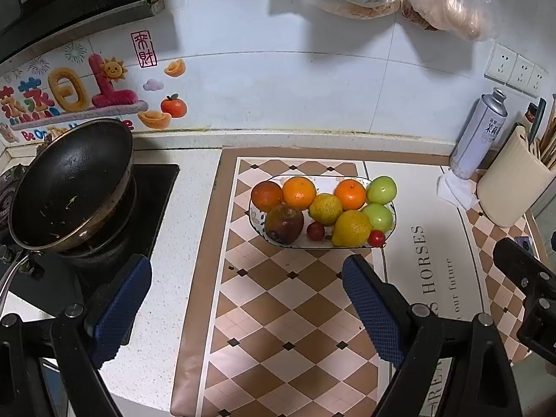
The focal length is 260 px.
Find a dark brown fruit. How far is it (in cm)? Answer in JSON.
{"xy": [284, 224], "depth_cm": 40.1}
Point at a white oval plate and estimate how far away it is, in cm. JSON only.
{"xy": [257, 224], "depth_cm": 44.8}
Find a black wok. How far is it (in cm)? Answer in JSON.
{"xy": [70, 186], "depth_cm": 48.4}
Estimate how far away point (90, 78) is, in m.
0.485
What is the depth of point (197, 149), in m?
0.618
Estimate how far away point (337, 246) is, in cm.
40.1
